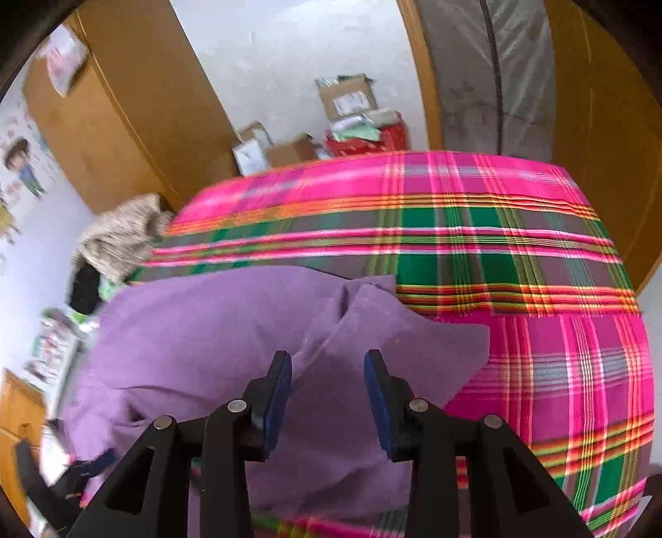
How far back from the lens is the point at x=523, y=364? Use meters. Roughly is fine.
~0.14 meters
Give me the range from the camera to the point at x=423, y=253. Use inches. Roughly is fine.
~9 inches
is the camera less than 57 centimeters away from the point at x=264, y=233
Yes
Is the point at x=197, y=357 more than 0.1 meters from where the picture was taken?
Yes
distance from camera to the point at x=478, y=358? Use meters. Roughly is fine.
~0.15 meters
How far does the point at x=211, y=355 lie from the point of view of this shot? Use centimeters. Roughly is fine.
~21 centimeters
